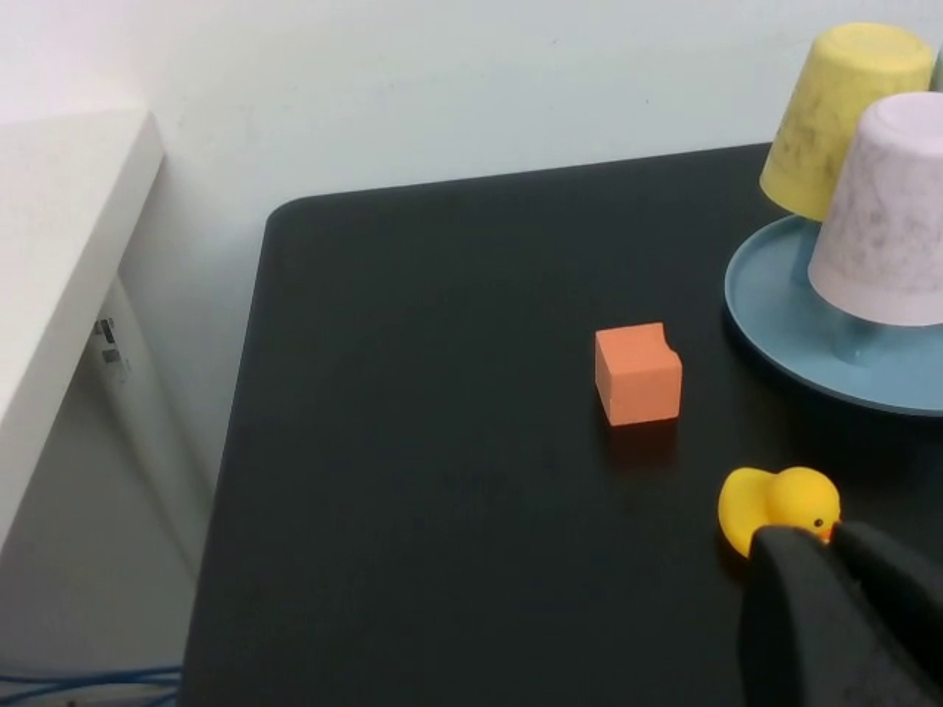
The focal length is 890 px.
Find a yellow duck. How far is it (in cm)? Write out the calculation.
Location: (797, 497)
Edges: (720, 516), (837, 494)
Apparent size = √((837 − 720)² + (516 − 494)²) = 119 px
Physical size ≈ 5.3 cm
Depth = focal length × physical size ÷ apparent size = 890 × 5.3 ÷ 119 = 39.6 cm
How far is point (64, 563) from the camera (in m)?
0.957
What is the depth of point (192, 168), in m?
0.711
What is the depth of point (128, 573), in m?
0.975
